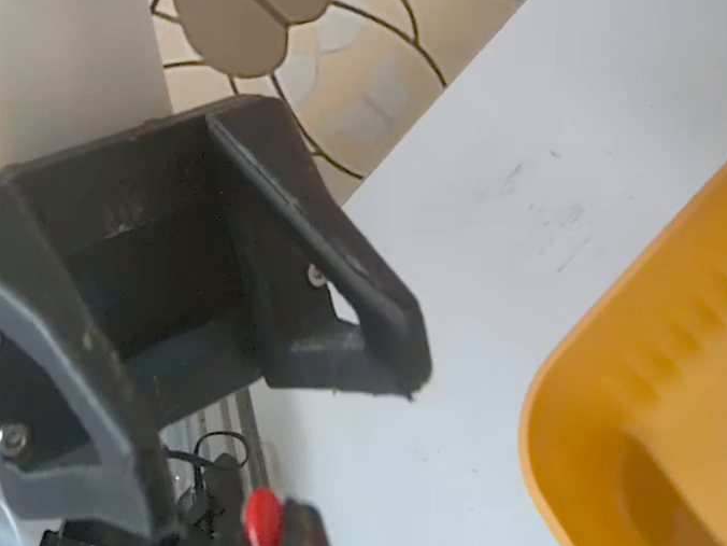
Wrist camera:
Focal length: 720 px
How far does the spot at (91, 120) lie from the point of view of this shot? Answer in a sentence.
Answer:
The camera sees the spot at (91, 120) at a depth of 18.3 cm.
Is the spot at (396, 75) out past 120 cm from the camera?
Answer:
no
depth from camera for the spot at (541, 471)
Answer in a sentence.
Answer:
Measured from the camera, the spot at (541, 471) is 36.6 cm away.
The spot at (184, 343) — depth? Answer in a sentence.
Answer:
The camera is separated from the spot at (184, 343) by 19.7 cm.
